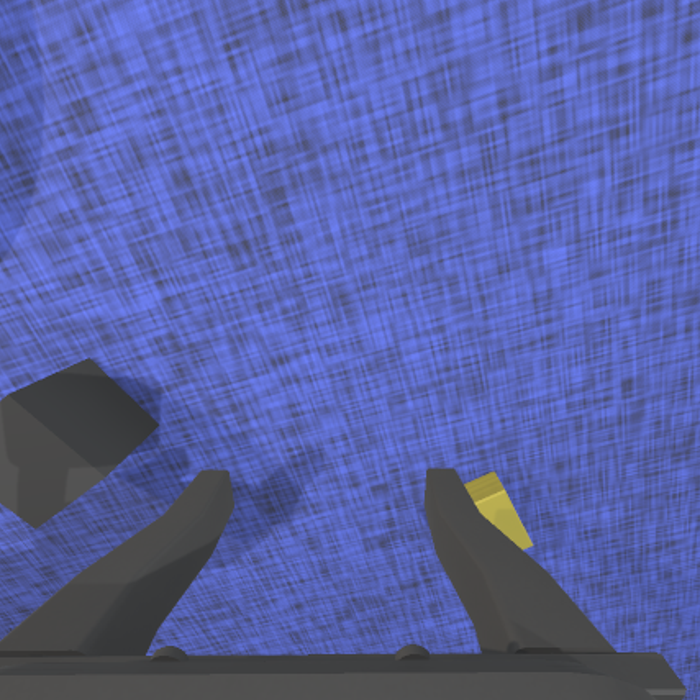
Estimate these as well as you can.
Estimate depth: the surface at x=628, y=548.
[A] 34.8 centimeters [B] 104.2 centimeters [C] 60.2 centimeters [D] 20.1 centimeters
D
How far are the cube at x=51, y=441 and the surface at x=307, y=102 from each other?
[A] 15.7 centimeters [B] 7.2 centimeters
A
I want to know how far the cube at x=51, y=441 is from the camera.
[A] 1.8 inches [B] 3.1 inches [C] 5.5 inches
C
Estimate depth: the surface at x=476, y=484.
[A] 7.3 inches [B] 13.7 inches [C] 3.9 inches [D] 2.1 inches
A
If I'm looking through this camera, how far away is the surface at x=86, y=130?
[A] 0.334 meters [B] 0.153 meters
B
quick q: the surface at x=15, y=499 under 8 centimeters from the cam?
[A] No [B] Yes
A
